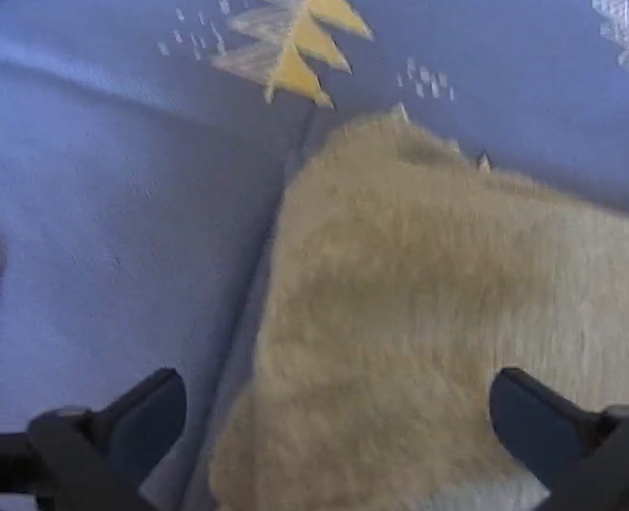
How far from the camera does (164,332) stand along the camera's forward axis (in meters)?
0.212

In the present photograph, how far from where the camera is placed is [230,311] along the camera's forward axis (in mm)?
226

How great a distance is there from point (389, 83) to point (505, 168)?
81mm

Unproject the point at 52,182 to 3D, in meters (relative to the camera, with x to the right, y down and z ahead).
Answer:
(-0.109, -0.029, 0.232)

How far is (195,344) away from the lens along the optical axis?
214 millimetres

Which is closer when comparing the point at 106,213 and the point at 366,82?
the point at 106,213

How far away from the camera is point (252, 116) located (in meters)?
0.286

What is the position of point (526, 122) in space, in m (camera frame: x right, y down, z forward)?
(0.133, -0.083, 0.356)

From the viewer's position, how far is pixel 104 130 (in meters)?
0.255

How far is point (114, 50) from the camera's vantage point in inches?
11.17

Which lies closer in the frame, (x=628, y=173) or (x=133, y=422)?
(x=133, y=422)

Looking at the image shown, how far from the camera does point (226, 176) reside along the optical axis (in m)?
0.261

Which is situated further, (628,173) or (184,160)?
(628,173)

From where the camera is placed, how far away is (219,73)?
0.970 feet

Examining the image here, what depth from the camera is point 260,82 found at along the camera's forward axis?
30.1 cm

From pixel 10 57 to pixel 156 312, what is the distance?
158 mm

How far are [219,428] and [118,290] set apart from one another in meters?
0.063

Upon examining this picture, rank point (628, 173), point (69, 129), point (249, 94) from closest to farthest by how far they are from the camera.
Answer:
point (69, 129), point (249, 94), point (628, 173)

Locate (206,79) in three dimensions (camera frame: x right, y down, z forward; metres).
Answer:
(-0.055, -0.088, 0.291)

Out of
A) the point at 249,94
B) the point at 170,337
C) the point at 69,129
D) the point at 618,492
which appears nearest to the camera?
the point at 618,492

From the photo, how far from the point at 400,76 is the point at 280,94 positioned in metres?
0.082

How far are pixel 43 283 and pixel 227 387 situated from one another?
78 mm

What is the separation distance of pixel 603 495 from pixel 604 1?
0.603 m
